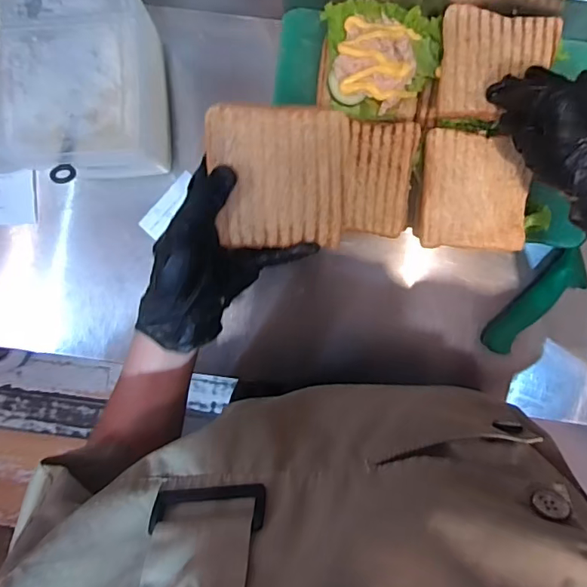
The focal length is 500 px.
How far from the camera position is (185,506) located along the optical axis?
0.876 ft

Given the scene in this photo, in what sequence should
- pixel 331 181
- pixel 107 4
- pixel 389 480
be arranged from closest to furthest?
pixel 389 480 → pixel 331 181 → pixel 107 4

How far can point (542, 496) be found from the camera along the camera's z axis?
0.246m

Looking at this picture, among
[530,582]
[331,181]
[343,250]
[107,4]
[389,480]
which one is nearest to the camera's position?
[530,582]

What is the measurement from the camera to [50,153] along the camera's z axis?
42.8 centimetres

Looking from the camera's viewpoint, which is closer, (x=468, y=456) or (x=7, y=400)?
(x=468, y=456)

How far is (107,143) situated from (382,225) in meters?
0.256

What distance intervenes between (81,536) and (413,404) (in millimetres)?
199

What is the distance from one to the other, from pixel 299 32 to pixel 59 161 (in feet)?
0.869

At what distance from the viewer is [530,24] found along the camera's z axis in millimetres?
444

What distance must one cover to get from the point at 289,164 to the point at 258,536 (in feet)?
0.805

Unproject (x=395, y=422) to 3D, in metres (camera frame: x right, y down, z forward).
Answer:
(0.061, 0.077, 0.296)

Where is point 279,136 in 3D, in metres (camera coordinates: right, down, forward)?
(-0.010, -0.114, 0.363)

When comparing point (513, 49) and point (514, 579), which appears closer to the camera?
point (514, 579)

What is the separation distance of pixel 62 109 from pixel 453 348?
17.36 inches

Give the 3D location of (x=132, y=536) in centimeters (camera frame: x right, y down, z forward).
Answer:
(-8.2, 12.4, 25.4)

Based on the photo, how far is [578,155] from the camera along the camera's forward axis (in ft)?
1.168

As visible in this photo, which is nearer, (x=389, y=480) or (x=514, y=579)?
(x=514, y=579)

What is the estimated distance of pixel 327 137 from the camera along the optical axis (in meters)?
0.369

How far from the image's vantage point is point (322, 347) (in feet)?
1.735

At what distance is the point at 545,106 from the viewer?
0.371 metres

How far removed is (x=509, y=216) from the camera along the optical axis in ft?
1.517

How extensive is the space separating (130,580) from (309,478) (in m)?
0.099
